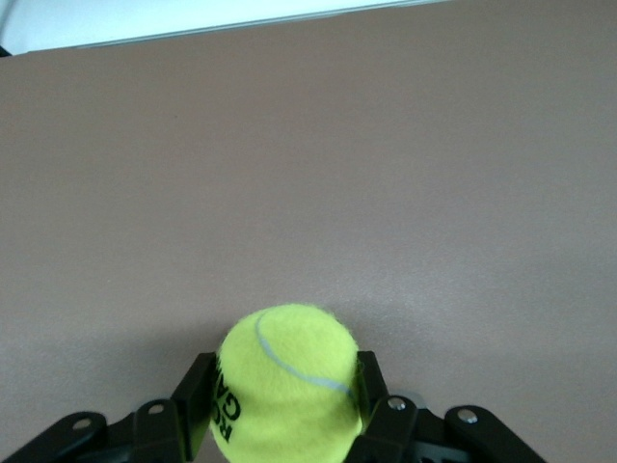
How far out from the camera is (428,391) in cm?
18.2

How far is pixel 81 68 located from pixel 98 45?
2.3cm

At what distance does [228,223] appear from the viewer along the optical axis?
0.679 ft

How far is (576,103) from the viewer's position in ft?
0.723

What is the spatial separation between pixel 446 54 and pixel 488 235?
0.386 feet

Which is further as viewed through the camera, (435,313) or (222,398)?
(435,313)

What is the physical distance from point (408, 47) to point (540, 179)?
4.45 inches

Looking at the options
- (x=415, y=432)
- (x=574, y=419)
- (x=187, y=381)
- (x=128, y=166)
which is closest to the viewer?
(x=415, y=432)

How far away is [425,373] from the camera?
0.184m

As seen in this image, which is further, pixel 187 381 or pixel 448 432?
pixel 187 381

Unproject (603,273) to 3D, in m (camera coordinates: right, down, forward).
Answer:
(0.154, 0.021, 0.194)

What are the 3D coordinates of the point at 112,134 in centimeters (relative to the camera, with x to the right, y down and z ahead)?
(-12.0, -5.9, 22.3)

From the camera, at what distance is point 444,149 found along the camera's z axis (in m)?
0.215

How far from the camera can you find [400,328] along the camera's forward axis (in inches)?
7.48

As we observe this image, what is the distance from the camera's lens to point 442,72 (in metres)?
0.228

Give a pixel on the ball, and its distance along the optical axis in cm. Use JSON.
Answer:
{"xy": [288, 376], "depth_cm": 13.4}

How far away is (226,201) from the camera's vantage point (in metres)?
0.210

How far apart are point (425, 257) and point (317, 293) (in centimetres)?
6.1
